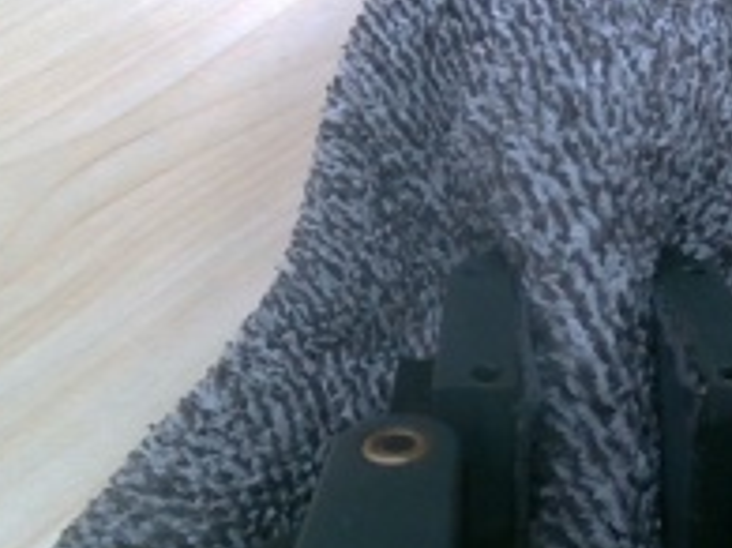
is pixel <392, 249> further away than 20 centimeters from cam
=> Nope.
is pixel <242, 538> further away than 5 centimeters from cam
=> Yep.
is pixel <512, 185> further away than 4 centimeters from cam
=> Yep.
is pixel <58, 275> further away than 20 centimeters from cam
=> Nope.
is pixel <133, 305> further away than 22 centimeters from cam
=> Nope.
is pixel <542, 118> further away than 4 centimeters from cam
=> Yep.
